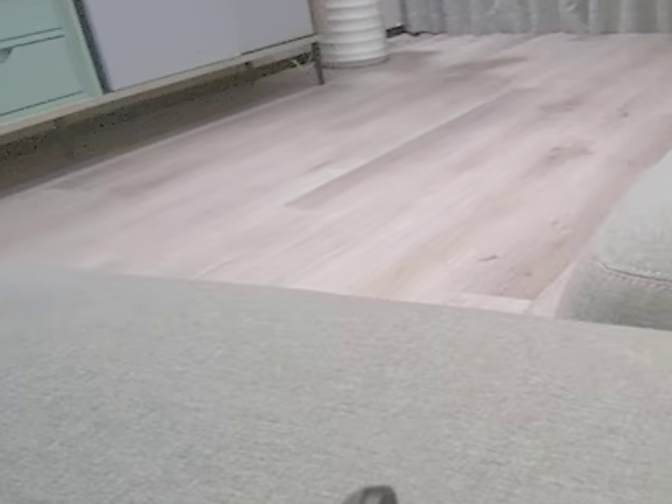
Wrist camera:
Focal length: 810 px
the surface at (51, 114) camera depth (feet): 8
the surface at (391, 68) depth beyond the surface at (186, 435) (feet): 10
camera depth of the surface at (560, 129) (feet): 7
